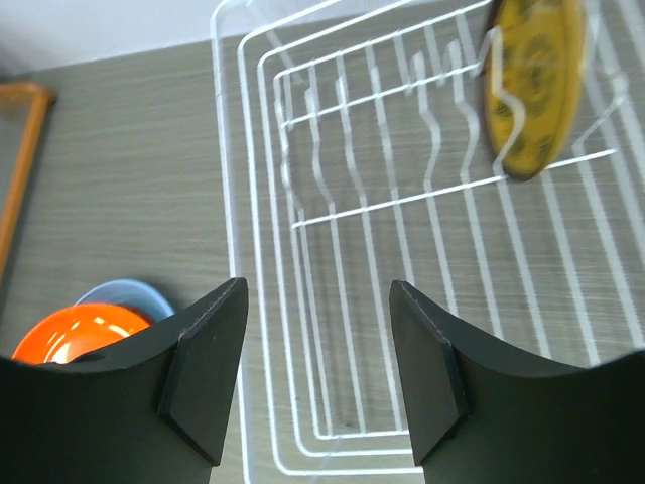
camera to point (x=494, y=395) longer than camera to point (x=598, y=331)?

no

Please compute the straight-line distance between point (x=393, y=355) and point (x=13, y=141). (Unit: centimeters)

63.3 cm

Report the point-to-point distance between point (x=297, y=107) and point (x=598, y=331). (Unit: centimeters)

35.0 cm

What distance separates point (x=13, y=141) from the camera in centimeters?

58.9 cm

